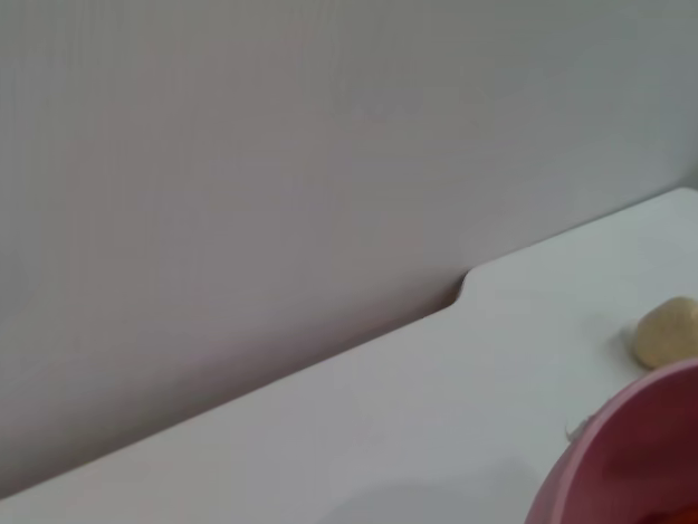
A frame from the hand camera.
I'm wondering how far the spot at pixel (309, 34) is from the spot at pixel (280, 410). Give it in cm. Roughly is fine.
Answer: 20 cm
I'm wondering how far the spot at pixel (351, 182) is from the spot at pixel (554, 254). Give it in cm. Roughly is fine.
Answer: 28 cm
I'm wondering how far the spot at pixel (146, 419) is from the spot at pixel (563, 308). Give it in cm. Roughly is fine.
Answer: 31 cm
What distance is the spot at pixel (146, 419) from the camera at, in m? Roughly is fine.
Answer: 0.37 m
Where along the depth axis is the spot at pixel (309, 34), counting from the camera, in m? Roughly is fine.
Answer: 0.28 m
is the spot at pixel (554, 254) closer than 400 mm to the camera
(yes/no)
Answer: No
